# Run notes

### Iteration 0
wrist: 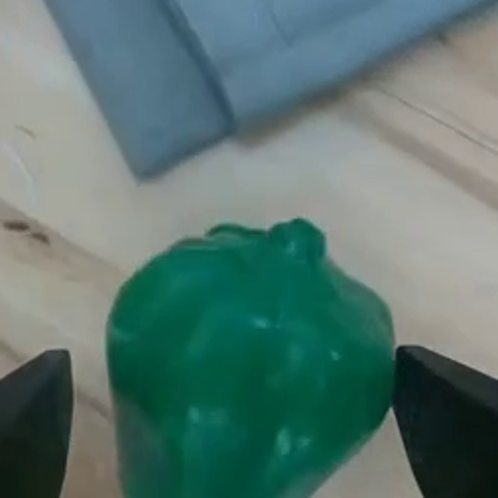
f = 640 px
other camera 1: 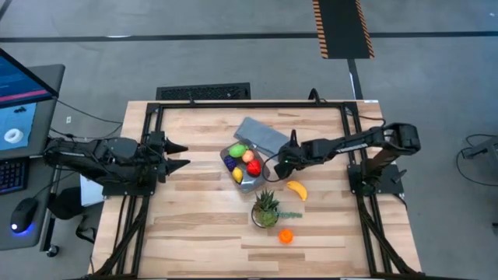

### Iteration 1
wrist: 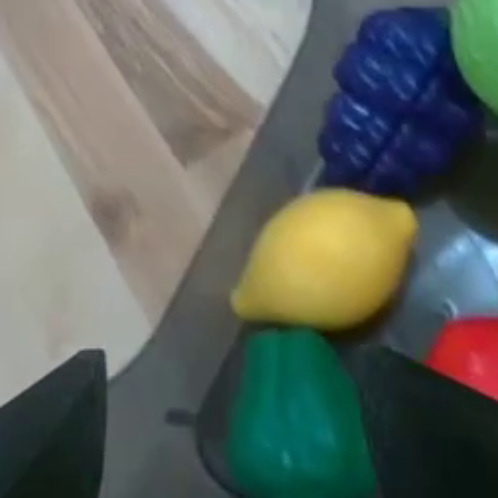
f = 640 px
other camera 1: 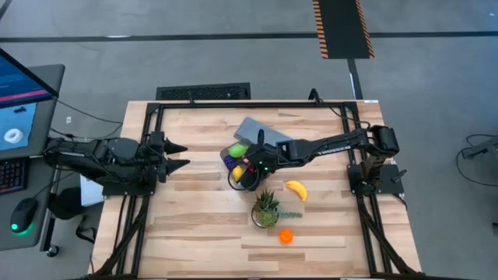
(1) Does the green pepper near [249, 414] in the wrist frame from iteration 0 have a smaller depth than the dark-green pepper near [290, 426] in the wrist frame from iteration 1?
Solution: Yes
